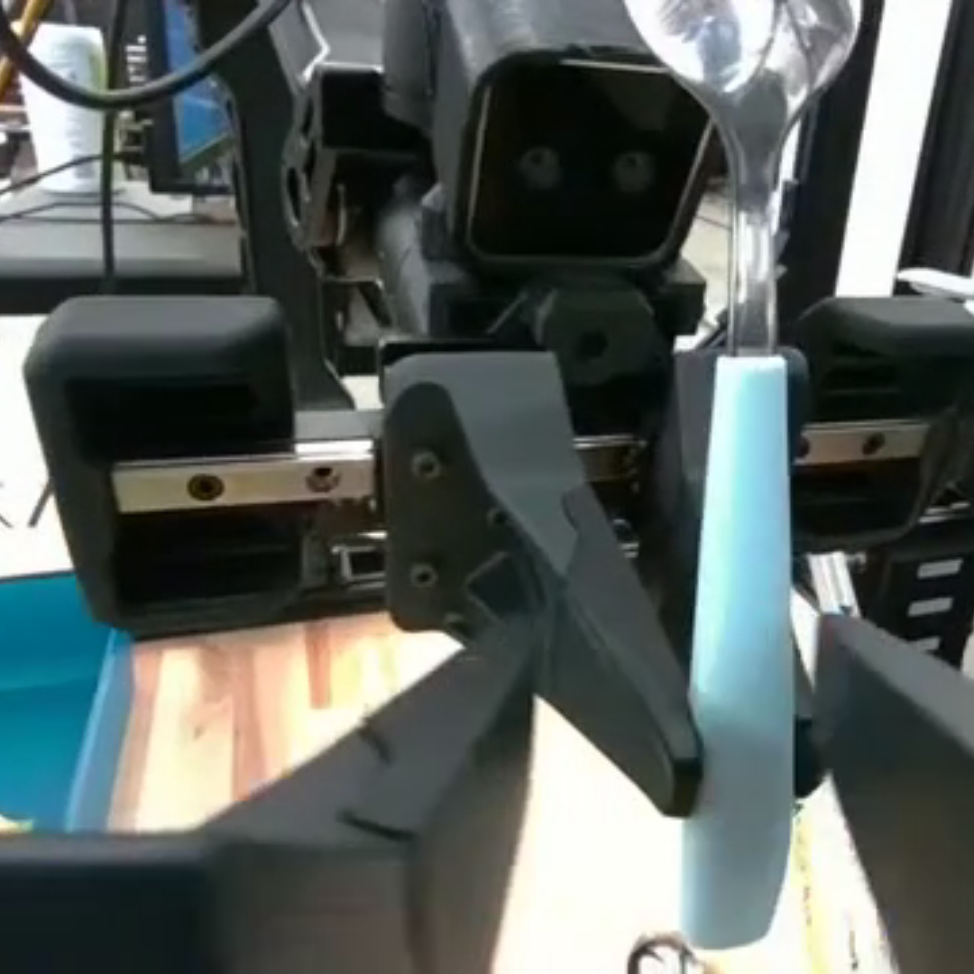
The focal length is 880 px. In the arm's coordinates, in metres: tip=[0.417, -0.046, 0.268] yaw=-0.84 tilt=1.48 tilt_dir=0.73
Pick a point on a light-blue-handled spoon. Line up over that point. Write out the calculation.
Light-blue-handled spoon: pixel (737, 542)
Going straight down, the gripper lands at: (676, 712)
Gap right in the image ≈ 0.006 m
Gap up in the image ≈ 0.005 m
Image right, in the arm's axes = (cos(yaw), sin(yaw)) = (cos(-0.84), sin(-0.84)) = (0.667, -0.745)
Image up, in the arm's axes = (-sin(yaw), cos(yaw)) = (0.745, 0.667)
Move = gap right × image right + gap up × image up = 0.006 × (0.667, -0.745) + 0.005 × (0.745, 0.667) = (0.008, -0.001) m
New position = tip + move = (0.417, -0.046) + (0.008, -0.001) = (0.425, -0.047) m
Length of the move = √(0.008² + (-0.001)²) = 0.008 m
Lined up to begin with (within 0.02 m)? 0.008 < 0.02, so yes
